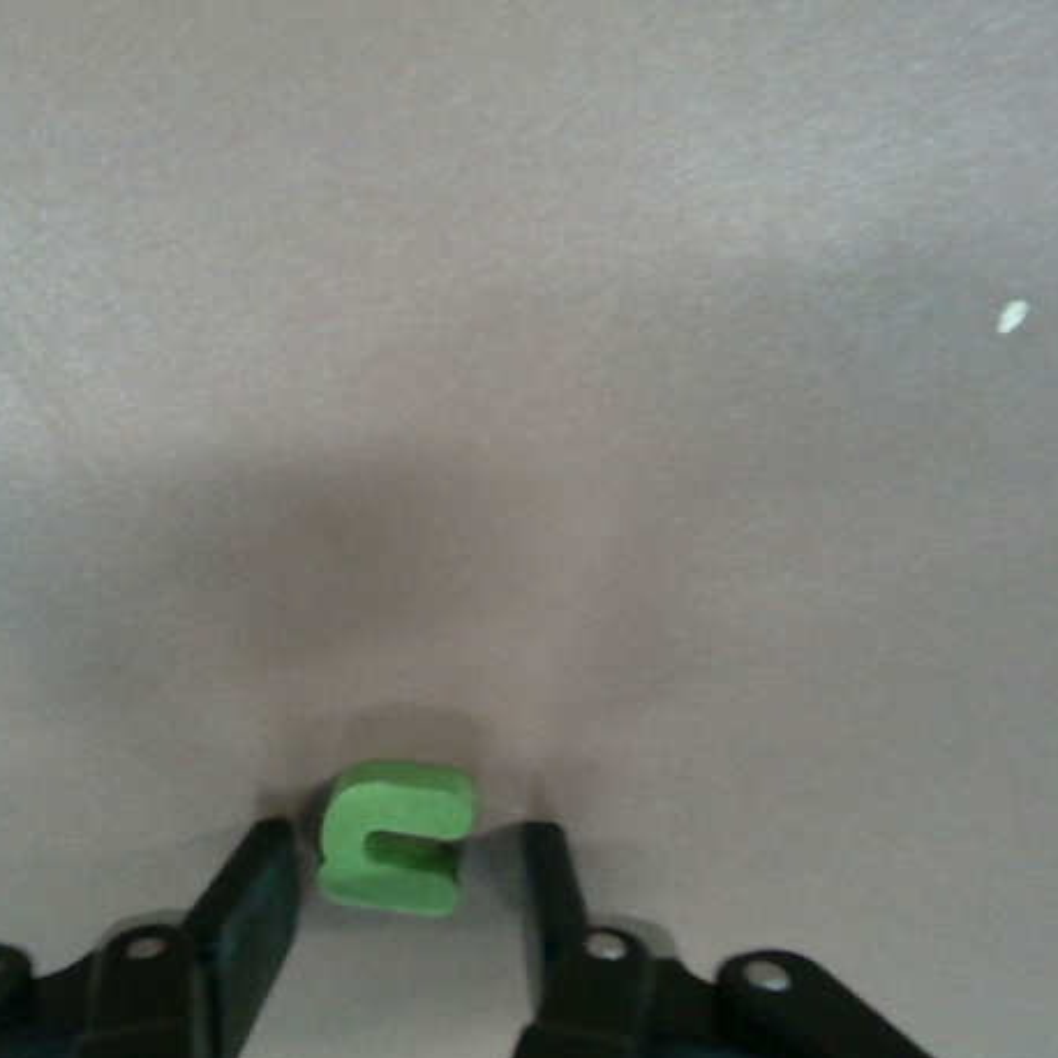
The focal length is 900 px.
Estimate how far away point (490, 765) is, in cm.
15.0
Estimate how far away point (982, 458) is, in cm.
13.8
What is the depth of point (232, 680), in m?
0.146
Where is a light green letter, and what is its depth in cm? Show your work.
Position in the image: (396, 832)
Edge pixels: (384, 909), (404, 762)
Size in pixels = √((404 - 384)² + (909 - 762)²) = 148 px
Actual size ≈ 2.4 cm
Depth = focal length · actual size / size in pixels = 900 · 2.4 / 148 = 14.6 cm
